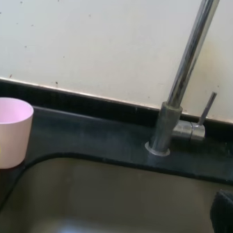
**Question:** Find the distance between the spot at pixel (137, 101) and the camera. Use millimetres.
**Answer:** 522 mm

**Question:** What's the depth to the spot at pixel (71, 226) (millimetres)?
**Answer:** 422 mm

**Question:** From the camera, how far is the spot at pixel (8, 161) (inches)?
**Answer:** 12.2 in

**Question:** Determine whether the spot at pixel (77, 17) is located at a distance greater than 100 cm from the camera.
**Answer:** no

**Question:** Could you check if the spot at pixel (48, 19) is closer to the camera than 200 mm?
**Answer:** no

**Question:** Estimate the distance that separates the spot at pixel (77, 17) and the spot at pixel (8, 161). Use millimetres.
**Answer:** 299 mm

